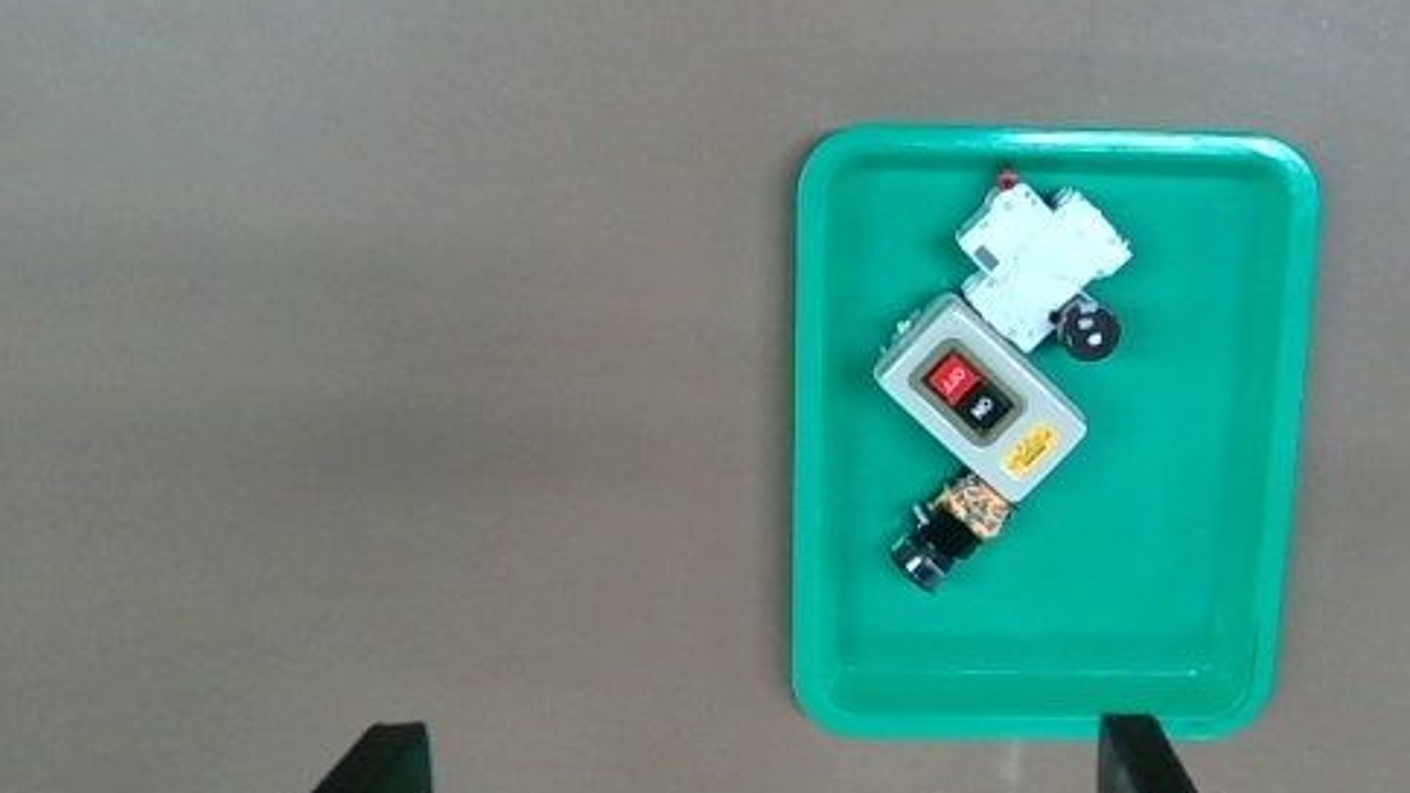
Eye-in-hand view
> So how far away from us is the green tray seen at column 1128, row 599 in this picture?
Approx. 63.1 centimeters.
> Give your best guess for how wide the green tray seen at column 1128, row 599 is.
Approx. 26.2 centimeters.
